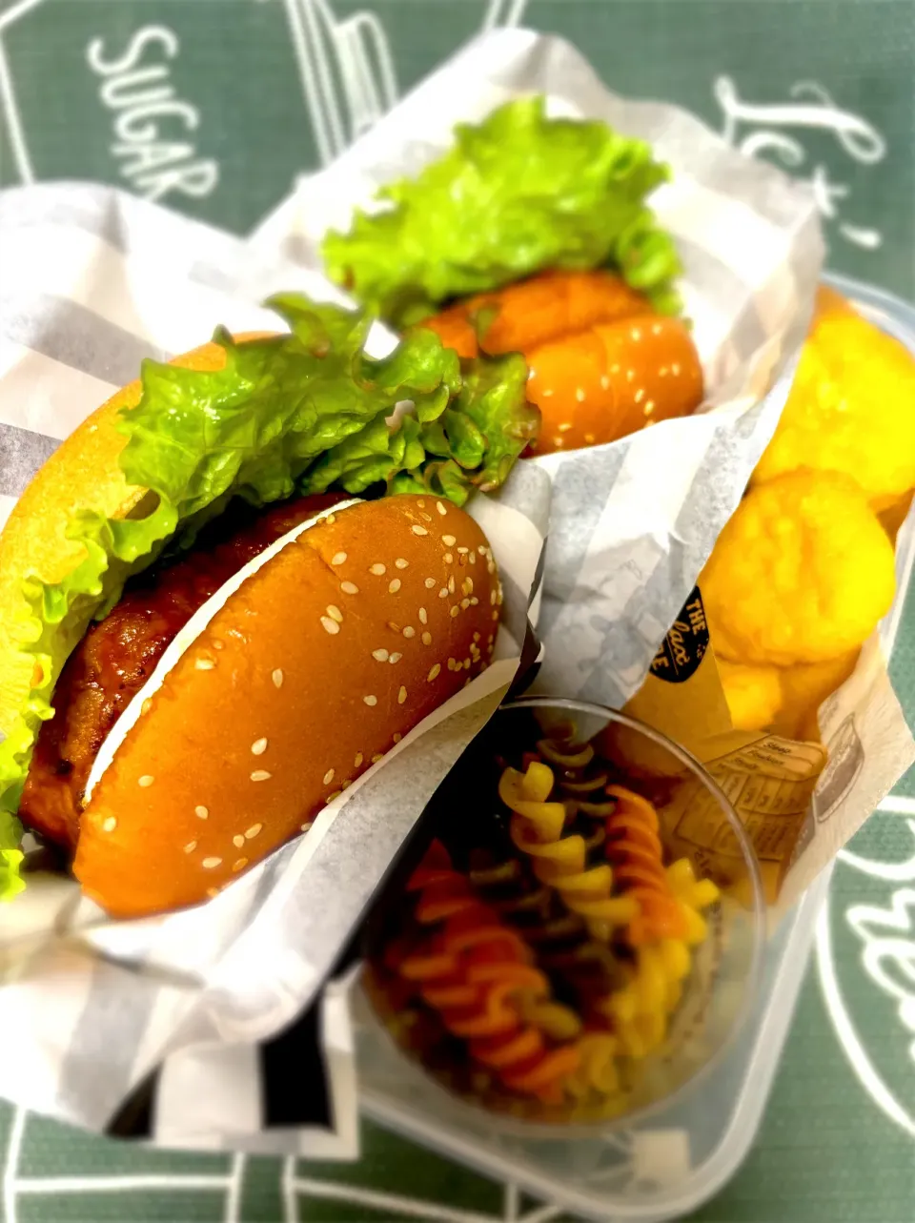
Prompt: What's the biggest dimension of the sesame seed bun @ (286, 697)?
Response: 8.9cm

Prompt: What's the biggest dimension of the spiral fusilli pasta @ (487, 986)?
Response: 4.5cm

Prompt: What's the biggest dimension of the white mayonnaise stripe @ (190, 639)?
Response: 6.6cm

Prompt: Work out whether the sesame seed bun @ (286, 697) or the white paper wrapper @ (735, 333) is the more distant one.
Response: the white paper wrapper

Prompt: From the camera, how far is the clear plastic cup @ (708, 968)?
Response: 22.1cm

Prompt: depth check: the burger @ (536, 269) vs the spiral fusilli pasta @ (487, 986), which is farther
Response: the burger

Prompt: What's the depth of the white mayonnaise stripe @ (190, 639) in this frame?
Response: 19.9cm

